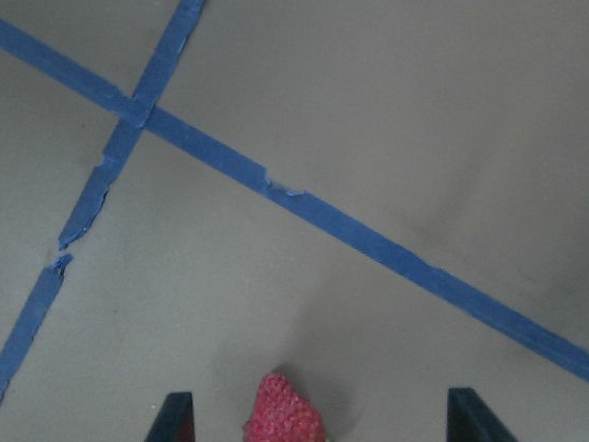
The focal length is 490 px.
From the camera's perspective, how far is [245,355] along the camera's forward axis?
0.642 ft

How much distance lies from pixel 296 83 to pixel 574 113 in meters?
0.102

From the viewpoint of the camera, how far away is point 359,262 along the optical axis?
0.190 metres

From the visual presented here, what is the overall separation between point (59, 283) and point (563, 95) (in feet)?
0.676

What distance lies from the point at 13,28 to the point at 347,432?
20.6 centimetres

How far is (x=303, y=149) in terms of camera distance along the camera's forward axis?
18.6cm

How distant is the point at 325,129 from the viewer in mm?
185

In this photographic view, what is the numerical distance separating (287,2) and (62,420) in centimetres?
19.1

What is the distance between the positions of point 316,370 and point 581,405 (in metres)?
0.104

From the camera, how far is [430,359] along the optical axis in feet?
0.632

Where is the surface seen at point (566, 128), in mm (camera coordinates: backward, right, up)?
(-182, 99, 34)

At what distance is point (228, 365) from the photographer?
0.196 metres

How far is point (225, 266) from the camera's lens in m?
0.192

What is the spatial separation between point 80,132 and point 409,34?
0.130m

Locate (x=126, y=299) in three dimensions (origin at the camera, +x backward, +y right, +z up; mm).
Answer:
(-195, -68, -32)

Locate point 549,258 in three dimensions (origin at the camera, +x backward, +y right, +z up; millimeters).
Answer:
(-187, 96, -14)

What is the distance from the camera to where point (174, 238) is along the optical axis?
0.629 ft

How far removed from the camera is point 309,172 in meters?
0.187
